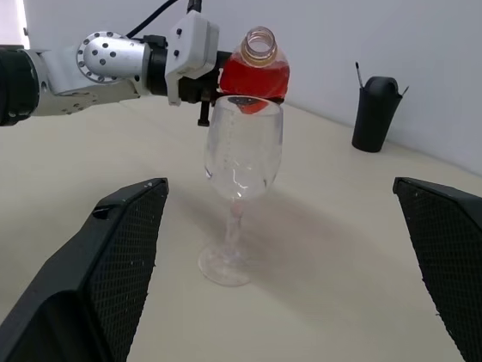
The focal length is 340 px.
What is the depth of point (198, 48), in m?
0.277
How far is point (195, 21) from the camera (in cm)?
27.6
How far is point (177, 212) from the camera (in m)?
0.425
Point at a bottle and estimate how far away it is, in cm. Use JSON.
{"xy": [255, 71], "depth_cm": 31.1}
